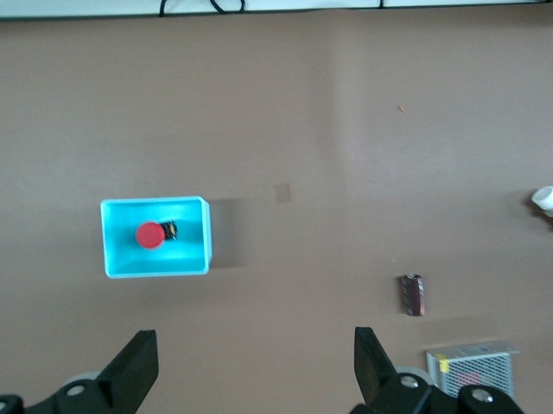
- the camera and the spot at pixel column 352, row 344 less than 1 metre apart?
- yes
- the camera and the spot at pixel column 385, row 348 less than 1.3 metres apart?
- yes
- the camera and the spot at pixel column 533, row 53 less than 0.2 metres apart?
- no
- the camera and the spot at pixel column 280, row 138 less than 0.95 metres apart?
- yes
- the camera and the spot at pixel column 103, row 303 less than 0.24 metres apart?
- no
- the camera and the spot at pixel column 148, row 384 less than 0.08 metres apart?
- no
